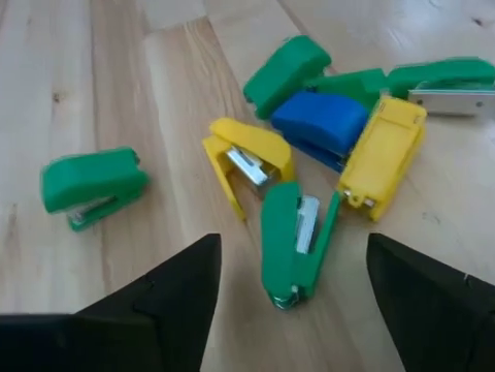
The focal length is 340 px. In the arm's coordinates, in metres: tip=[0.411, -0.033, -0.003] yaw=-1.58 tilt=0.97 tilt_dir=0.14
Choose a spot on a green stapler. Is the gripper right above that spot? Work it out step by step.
Green stapler: pixel (289, 243)
Going straight down, the gripper lands at: (297, 247)
Gap right in the image ≈ -0.001 m
Gap up in the image ≈ -0.002 m
Image right, in the arm's axes = (cos(yaw), sin(yaw)) = (cos(-1.58), sin(-1.58)) = (-0.009, -1.000)
Image up, in the arm's axes = (-sin(yaw), cos(yaw)) = (1.000, -0.009)
Move = gap right * image right + gap up * image up = -0.001 * (-0.009, -1.000) + (-0.002) * (1.000, -0.009) = (-0.002, 0.001) m
Goal = tip + move = (0.411, -0.033) + (-0.002, 0.001) = (0.409, -0.032) m
Distance to move = sqrt((-0.002)^2 + 0.001^2) = 0.002 m
Lined up (within 0.02 m)? 0.002 < 0.02, so yes
